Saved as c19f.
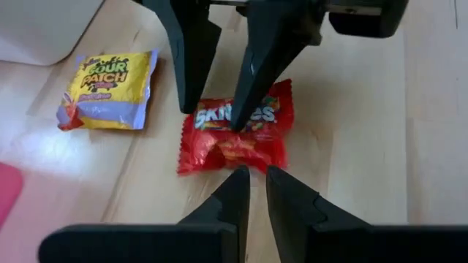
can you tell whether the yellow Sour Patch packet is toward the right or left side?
Left
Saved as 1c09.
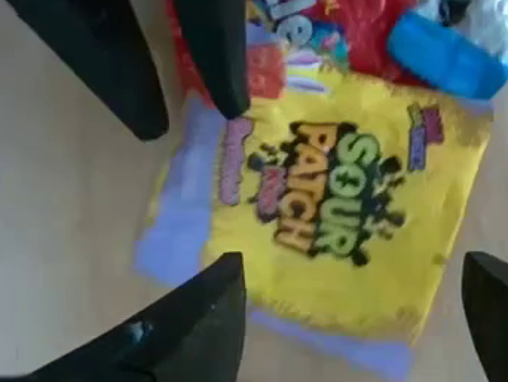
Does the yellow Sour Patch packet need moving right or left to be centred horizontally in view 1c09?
Left
